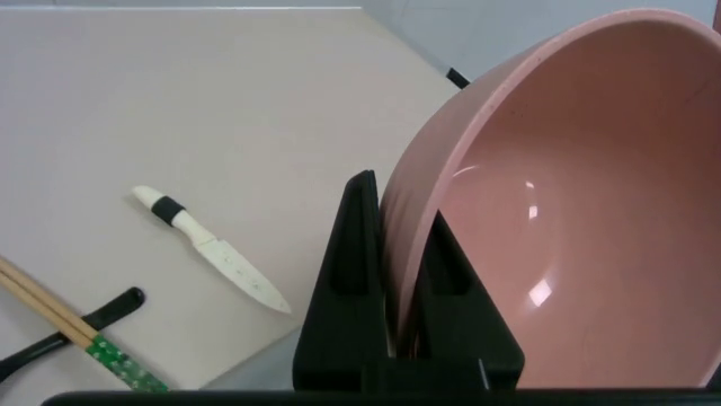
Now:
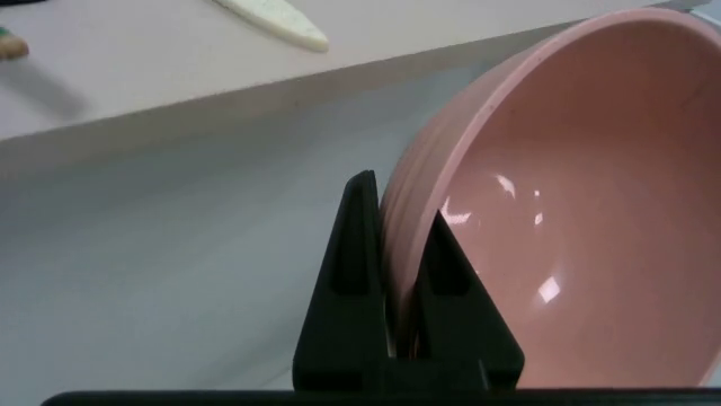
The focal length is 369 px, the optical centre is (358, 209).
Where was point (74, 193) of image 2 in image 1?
out of view
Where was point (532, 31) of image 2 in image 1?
hidden
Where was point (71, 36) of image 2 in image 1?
[153, 329]
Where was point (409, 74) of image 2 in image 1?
hidden
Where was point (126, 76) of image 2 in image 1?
[190, 359]
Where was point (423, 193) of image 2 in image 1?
on the gripper
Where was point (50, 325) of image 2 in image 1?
out of view
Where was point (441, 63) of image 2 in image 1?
hidden
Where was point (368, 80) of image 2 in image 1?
hidden
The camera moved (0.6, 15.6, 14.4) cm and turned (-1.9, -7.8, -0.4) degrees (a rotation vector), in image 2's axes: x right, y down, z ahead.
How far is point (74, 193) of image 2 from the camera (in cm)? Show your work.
Match in image 1: out of view, so can't triangulate
Depth ≈ 16.1 cm
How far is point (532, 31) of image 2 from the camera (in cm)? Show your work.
Match in image 1: hidden, so can't triangulate
Depth ≈ 27.4 cm
